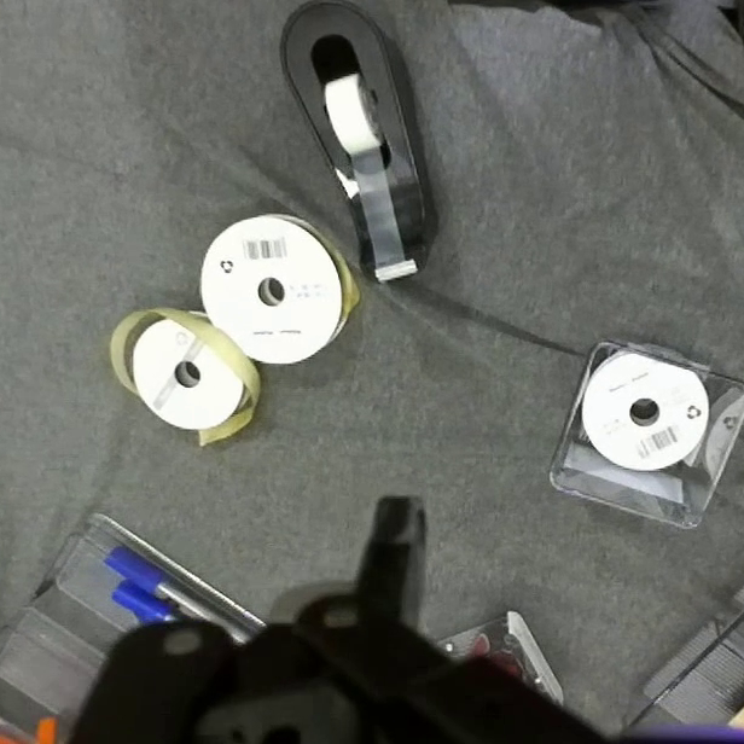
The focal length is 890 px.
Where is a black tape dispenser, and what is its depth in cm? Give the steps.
Location: (408, 180)
Edge pixels: (322, 154), (416, 115)
Apparent size = √((416 − 322)² + (154 − 115)²) = 102 px
Physical size ≈ 6.2 cm
Depth = focal length × physical size / apparent size = 890 × 6.2 / 102 = 54.1 cm
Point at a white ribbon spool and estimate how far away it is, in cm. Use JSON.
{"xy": [625, 426], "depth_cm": 59.3}
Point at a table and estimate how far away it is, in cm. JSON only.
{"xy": [481, 400], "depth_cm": 63.8}
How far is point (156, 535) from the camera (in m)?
0.723
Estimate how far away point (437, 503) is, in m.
0.673
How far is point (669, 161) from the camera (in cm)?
55.7
